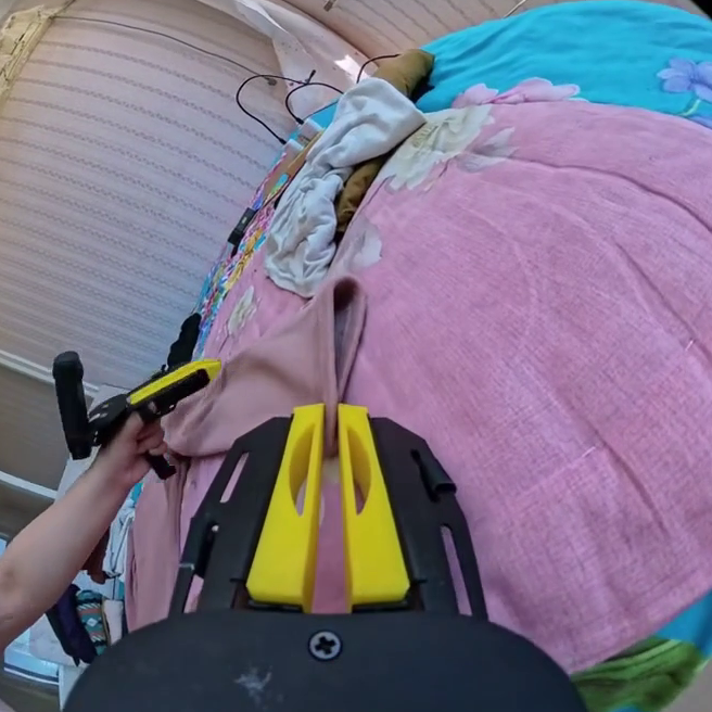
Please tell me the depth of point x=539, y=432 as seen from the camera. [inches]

~4.5 in

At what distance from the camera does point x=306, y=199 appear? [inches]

~16.0 in

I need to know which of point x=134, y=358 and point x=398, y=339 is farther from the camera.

point x=134, y=358

